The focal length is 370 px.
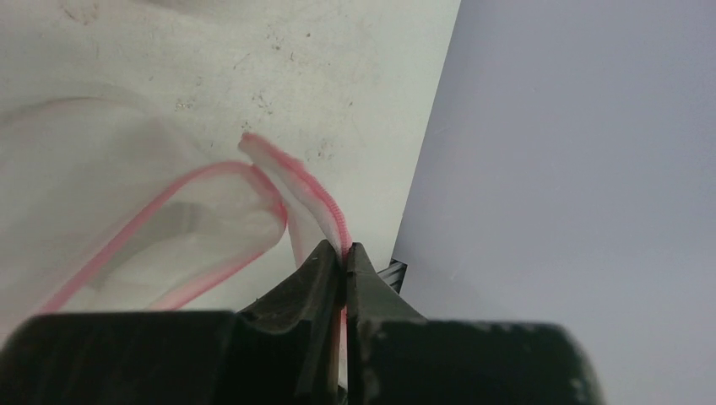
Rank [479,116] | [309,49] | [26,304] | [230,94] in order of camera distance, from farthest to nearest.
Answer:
[479,116] → [309,49] → [230,94] → [26,304]

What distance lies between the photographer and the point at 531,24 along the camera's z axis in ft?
1.855

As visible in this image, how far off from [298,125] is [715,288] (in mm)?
567

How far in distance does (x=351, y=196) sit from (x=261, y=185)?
170mm

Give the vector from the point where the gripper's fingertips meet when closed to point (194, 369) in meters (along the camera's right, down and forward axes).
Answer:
(-0.009, -0.003, -0.119)

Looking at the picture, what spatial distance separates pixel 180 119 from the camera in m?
0.289

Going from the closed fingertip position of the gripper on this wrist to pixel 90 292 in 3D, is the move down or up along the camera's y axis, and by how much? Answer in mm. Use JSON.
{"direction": "down", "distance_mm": 49}

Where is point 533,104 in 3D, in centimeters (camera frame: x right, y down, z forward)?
(28.0, -16.3, 57.4)

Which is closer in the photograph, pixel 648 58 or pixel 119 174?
pixel 119 174

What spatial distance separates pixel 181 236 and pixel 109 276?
0.062m

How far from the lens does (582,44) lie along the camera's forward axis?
529 mm

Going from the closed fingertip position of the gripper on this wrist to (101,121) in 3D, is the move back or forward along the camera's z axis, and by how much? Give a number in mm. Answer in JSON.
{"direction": "forward", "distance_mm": 98}

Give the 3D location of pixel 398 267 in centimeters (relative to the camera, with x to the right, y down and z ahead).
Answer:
(8.4, 12.1, 72.9)

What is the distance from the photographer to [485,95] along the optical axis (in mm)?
615

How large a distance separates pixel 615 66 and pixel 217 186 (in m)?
0.554

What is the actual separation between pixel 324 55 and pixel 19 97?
258 millimetres

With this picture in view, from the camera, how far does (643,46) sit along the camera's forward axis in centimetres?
49.0

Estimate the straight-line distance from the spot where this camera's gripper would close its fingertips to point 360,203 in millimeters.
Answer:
395

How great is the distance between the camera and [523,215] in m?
0.598

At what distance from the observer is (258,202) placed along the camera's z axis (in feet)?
1.241

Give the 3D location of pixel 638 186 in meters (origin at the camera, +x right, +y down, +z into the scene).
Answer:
(0.396, -0.028, 0.506)

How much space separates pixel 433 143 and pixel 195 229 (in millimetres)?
470

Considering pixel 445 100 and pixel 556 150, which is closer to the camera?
pixel 556 150

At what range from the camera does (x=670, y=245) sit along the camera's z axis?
1.610 ft

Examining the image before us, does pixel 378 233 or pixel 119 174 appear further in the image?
pixel 378 233

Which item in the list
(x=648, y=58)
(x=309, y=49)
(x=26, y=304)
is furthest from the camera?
(x=648, y=58)

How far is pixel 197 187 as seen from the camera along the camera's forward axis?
1.054 feet
